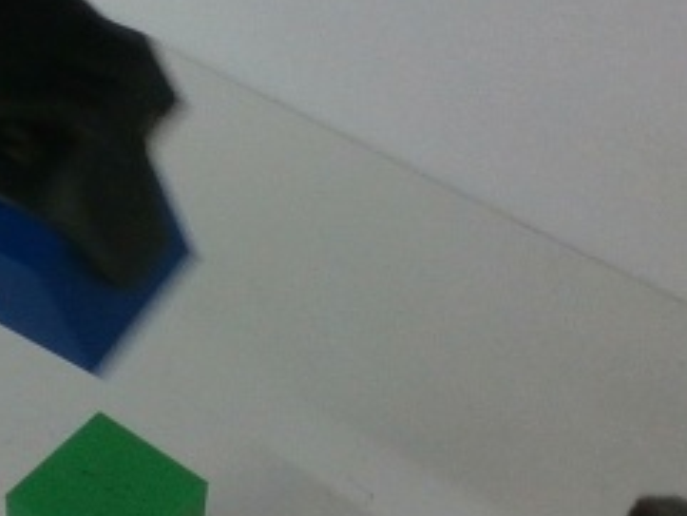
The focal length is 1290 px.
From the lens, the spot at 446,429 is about 24.0 inches away.
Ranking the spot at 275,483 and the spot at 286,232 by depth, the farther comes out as the spot at 286,232.
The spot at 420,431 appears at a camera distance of 23.9 inches.
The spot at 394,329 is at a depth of 25.5 inches.
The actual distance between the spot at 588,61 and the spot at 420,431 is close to 7.8 inches.
